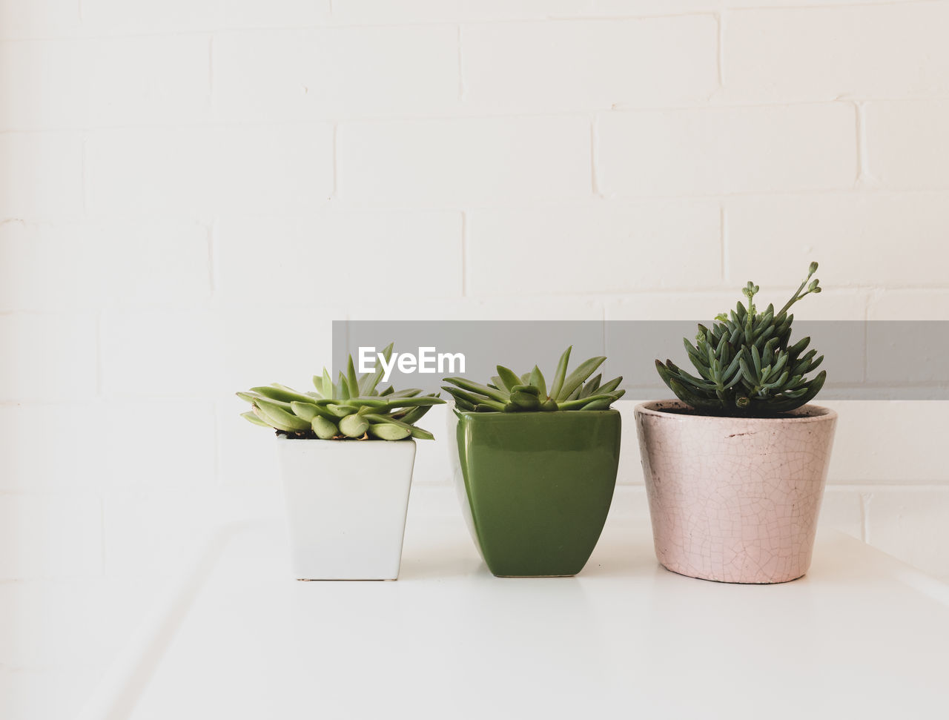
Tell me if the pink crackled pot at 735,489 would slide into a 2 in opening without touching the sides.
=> No.
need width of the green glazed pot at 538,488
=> 4.6 in.
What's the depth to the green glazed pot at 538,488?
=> 31.0 in.
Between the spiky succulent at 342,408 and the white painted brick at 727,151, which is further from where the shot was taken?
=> The white painted brick.
